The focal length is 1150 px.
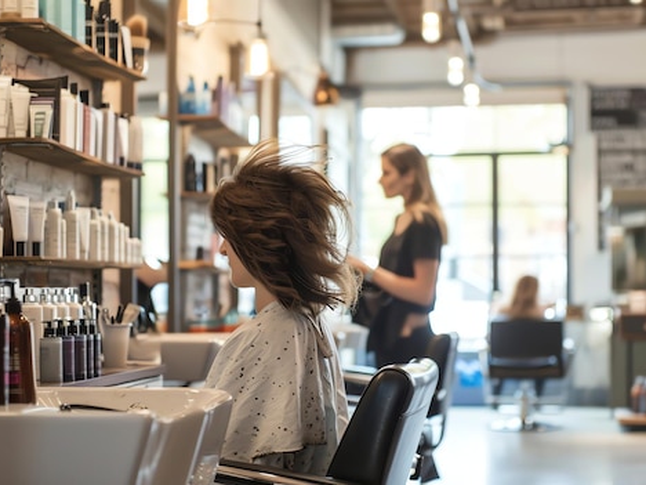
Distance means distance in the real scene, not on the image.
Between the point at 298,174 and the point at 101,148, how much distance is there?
4.49ft

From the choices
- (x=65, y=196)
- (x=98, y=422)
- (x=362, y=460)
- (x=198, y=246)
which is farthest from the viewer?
(x=198, y=246)

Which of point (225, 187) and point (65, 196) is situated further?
point (65, 196)

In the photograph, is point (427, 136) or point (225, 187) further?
point (427, 136)

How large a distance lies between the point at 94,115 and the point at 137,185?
755 mm

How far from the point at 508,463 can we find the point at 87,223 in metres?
3.74

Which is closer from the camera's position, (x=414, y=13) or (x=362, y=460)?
(x=362, y=460)

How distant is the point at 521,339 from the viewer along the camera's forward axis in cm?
838

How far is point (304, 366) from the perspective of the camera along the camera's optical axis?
7.52ft

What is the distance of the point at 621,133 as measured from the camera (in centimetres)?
1046

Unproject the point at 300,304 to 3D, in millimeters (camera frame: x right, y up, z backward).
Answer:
(-46, -126, -2340)

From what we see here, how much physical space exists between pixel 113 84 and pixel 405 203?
1157 millimetres

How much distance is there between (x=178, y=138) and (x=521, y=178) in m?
6.16

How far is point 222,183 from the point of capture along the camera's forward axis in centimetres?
237

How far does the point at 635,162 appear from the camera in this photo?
10.4m

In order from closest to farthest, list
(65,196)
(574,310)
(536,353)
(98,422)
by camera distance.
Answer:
(98,422) → (65,196) → (536,353) → (574,310)

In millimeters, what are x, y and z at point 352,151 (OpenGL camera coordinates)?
(278, 853, -10793)

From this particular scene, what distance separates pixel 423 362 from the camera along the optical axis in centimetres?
237

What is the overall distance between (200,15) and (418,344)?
1.63 metres

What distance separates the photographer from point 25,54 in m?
3.34

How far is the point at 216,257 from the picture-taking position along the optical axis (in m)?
5.76

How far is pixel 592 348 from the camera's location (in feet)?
32.8

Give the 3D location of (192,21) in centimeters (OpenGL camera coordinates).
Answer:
(-52, 88, -459)
